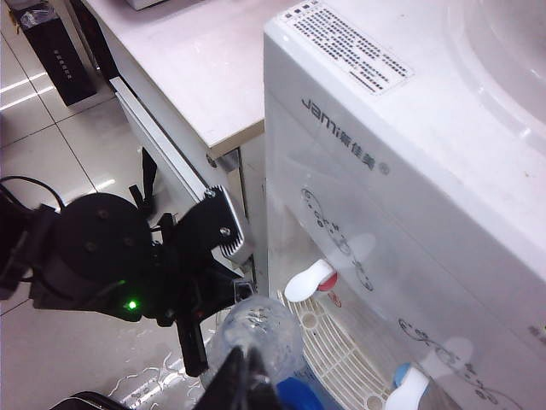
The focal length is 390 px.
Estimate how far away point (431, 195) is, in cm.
17.2
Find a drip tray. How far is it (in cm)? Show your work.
Pixel: (341, 359)
Opposite edges: (310, 365), (348, 335)
Span in pixels = √((348 - 310)² + (365 - 335)²) = 48 px
Actual span ≈ 6.1 cm
Depth = focal length · actual span / span in pixels = 390 · 6.1 / 48 = 49.6 cm
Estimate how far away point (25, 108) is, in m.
1.491
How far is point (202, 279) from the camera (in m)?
0.347
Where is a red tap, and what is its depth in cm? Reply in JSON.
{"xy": [311, 281], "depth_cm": 31.2}
